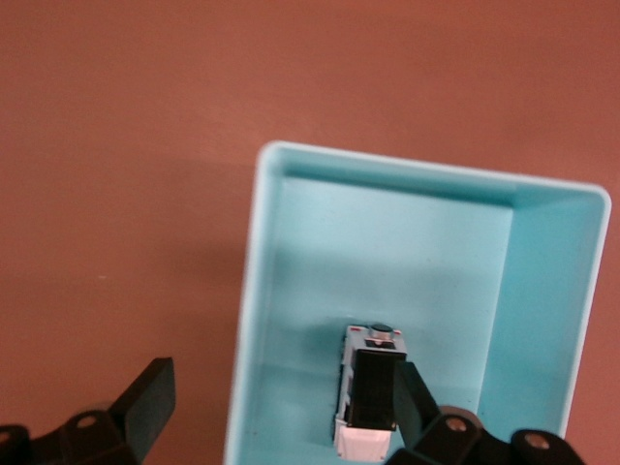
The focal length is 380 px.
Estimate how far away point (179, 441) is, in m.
0.366
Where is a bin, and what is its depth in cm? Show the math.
Pixel: (249, 321)
Edges: (241, 301), (581, 346)
Apparent size = √((581 − 241)² + (346 − 301)²) = 343 px
True size ≈ 24.6 cm
Depth = focal length × true size ÷ apparent size = 380 × 24.6 ÷ 343 = 27.3 cm
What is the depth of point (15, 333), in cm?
35.2
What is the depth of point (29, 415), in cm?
36.0
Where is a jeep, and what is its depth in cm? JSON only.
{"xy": [370, 399], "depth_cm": 30.8}
